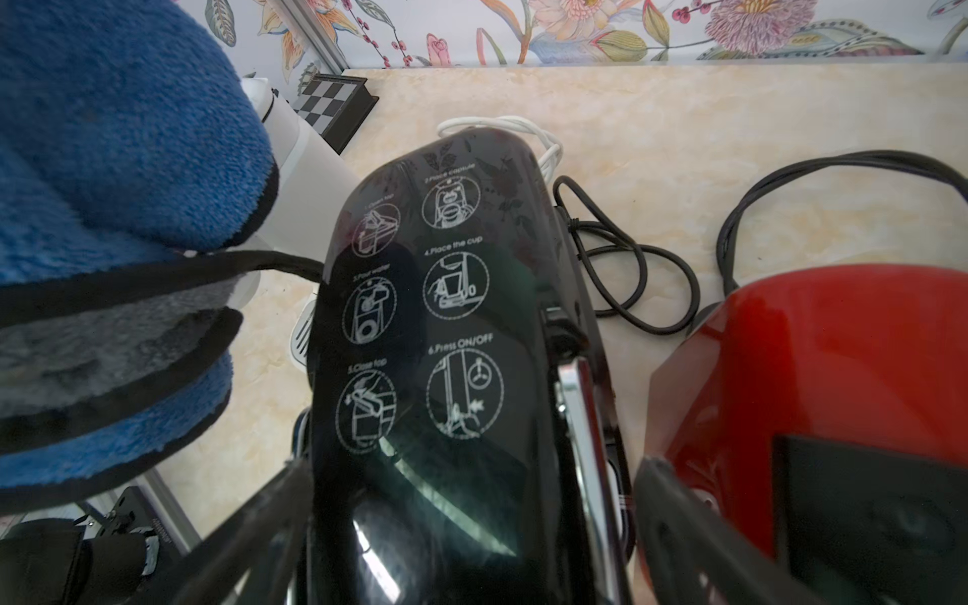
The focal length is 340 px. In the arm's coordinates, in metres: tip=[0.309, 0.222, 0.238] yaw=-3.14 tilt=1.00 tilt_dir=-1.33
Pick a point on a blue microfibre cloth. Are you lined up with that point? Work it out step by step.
Blue microfibre cloth: pixel (129, 118)
Where the gripper would land, going straight down: (475, 483)
Error right in the picture: about -0.058 m
Error up in the picture: about 0.069 m
Picture right, in the arm's axes = (cos(yaw), sin(yaw)) = (cos(-3.14), sin(-3.14)) = (-1.000, -0.002)
Picture up, in the arm's axes = (-sin(yaw), cos(yaw)) = (0.002, -1.000)
Move = error right * picture right + error up * picture up = -0.058 * (-1.000, -0.002) + 0.069 * (0.002, -1.000) = (0.058, -0.069) m
Goal = tip + move = (0.309, 0.222) + (0.058, -0.069) = (0.367, 0.153) m
Distance to move = sqrt(0.058^2 + (-0.069)^2) = 0.090 m
Lined up (within 0.02 m)? 0.090 >= 0.02, so no
